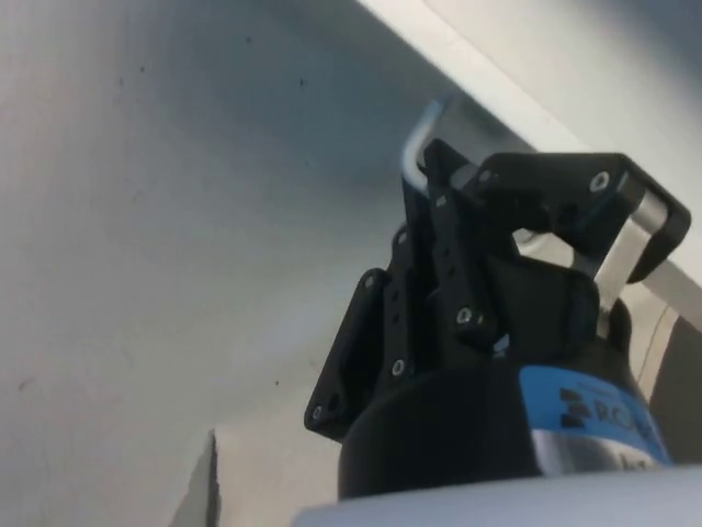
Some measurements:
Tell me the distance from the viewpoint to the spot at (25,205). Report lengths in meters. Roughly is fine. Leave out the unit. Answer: 0.49
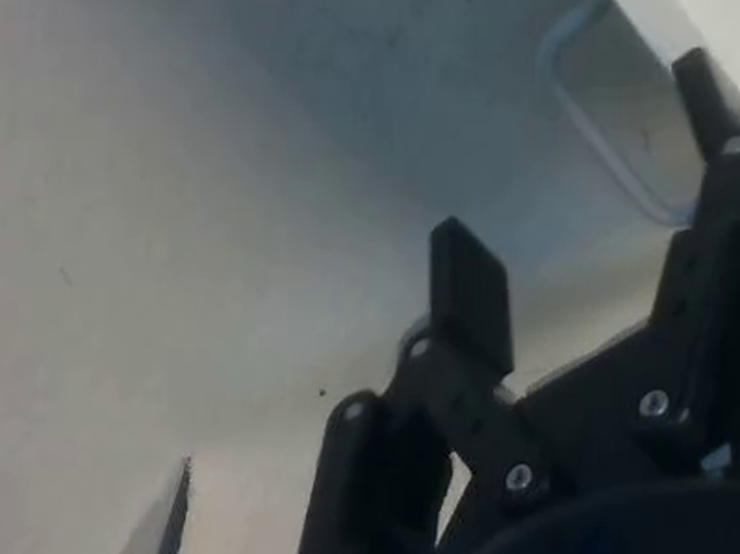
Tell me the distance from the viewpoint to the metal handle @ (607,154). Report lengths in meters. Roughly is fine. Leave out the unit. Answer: 0.52
